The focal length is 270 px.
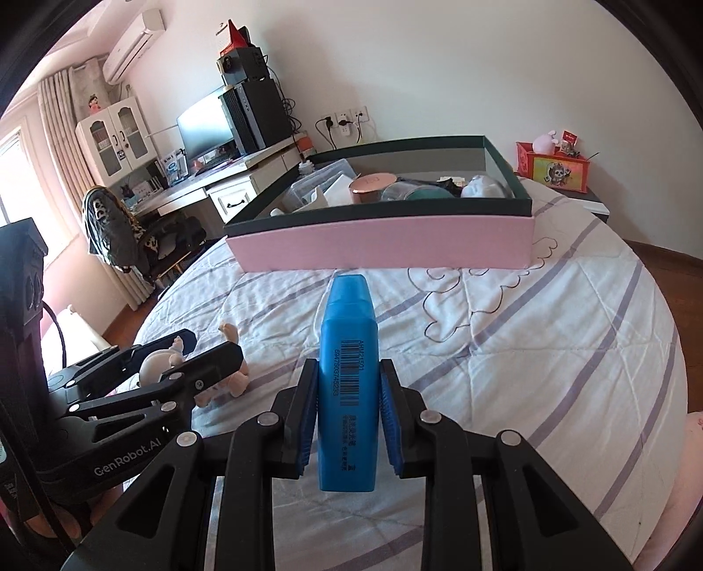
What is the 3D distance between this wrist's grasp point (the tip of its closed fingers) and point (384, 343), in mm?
46

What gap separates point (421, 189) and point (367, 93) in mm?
1255

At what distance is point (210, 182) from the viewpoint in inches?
42.27

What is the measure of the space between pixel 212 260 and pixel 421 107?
1228 millimetres

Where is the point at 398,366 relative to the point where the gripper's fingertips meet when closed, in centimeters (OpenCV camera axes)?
(2.9, 0.2, 2.4)

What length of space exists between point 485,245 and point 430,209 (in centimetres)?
4.9

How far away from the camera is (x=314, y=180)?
0.302m

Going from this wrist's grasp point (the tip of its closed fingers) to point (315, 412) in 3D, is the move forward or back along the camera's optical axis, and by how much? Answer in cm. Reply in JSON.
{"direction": "back", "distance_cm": 3.1}

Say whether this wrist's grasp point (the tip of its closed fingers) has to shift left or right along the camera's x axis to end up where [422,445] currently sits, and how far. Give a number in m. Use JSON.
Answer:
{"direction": "right", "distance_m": 0.021}

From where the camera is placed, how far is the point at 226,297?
0.256 meters

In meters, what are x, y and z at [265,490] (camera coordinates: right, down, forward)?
(-0.019, 0.045, 0.051)

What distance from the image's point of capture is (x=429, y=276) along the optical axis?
0.201 m

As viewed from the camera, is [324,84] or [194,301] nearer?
[194,301]

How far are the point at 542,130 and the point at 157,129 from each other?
266.6 centimetres

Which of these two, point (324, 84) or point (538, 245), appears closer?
point (538, 245)

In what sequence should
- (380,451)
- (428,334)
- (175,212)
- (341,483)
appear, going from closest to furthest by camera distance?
1. (341,483)
2. (380,451)
3. (428,334)
4. (175,212)

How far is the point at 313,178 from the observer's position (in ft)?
0.982

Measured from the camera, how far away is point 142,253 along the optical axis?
133.1 cm

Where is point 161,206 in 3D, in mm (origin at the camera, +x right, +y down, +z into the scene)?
(-1128, -578, 1296)

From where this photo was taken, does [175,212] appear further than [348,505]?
Yes

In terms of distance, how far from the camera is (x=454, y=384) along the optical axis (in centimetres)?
13.4

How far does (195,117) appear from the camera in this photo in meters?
1.208

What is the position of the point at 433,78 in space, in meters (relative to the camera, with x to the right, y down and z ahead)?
(0.402, -1.024, 0.885)

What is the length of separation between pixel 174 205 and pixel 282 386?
155.1 centimetres

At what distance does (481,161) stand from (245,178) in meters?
0.964

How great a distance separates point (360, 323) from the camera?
11.6cm

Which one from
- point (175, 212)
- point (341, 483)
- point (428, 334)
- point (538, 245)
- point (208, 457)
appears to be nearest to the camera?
point (208, 457)
